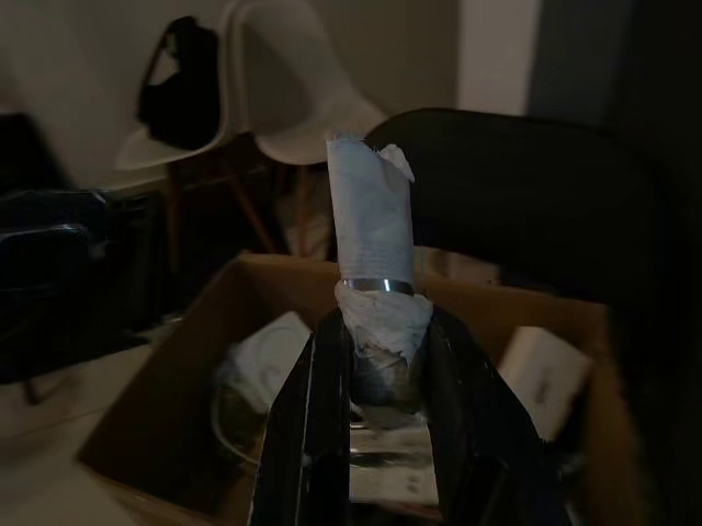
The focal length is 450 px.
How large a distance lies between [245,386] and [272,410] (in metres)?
0.52

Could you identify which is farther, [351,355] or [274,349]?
[274,349]

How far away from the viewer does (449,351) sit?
8.0cm

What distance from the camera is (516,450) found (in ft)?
0.21

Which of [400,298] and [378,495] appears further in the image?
[378,495]

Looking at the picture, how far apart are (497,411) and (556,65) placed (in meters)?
0.54

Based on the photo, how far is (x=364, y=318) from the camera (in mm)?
86

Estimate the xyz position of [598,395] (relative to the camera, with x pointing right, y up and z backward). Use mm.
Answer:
(243, -135, -430)

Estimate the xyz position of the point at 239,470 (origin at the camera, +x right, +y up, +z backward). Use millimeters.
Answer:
(-132, -258, -534)

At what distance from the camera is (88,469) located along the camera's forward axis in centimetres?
40.5

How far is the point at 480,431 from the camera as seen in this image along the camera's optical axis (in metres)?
0.07

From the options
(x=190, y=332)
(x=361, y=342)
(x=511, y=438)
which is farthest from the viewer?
(x=190, y=332)

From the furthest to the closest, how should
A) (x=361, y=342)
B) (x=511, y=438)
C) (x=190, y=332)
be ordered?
1. (x=190, y=332)
2. (x=361, y=342)
3. (x=511, y=438)

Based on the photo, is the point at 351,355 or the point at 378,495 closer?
the point at 351,355

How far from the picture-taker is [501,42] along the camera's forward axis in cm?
52.6

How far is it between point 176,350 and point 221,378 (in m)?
0.09

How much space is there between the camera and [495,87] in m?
0.56

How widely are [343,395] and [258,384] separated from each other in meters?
0.52

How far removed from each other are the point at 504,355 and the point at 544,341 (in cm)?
7.8

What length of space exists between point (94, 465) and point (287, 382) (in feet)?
1.47

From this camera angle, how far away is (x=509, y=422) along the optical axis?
70 millimetres

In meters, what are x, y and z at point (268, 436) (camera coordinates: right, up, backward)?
(-0.013, -0.029, -0.071)

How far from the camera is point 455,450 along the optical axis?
0.07 metres
